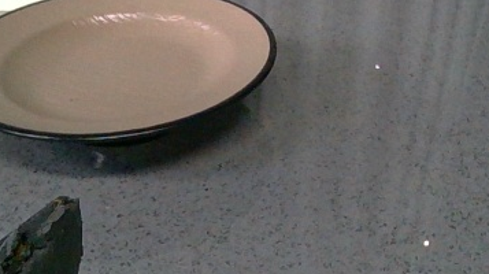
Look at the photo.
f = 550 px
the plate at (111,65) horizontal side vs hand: Left.
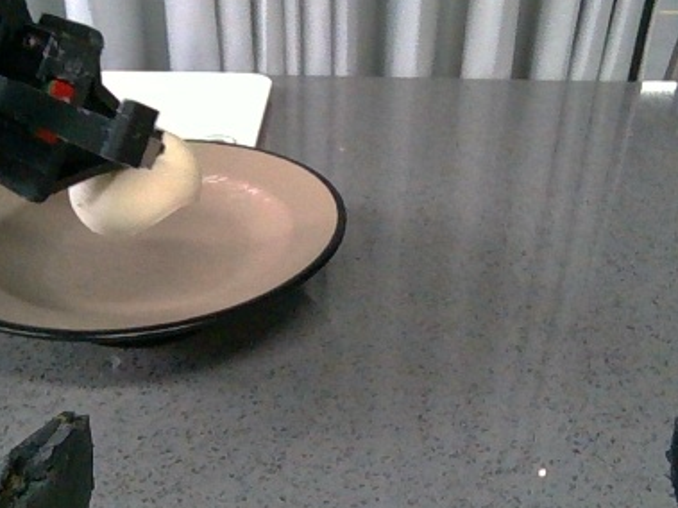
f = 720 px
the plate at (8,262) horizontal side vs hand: Left.
